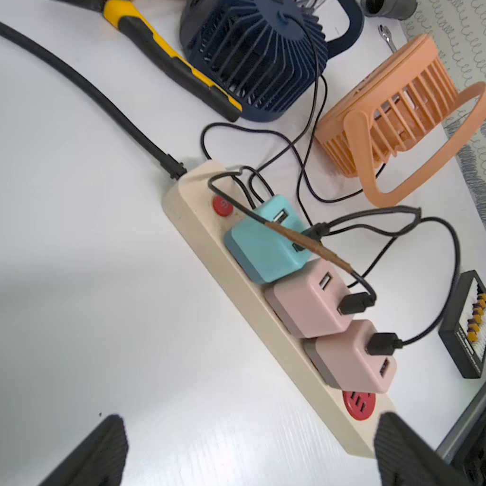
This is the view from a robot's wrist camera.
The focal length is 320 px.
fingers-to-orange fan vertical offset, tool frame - up by 7.4 centimetres
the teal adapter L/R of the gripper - right
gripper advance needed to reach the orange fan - 24.6 centimetres
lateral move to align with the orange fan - right by 13.8 centimetres
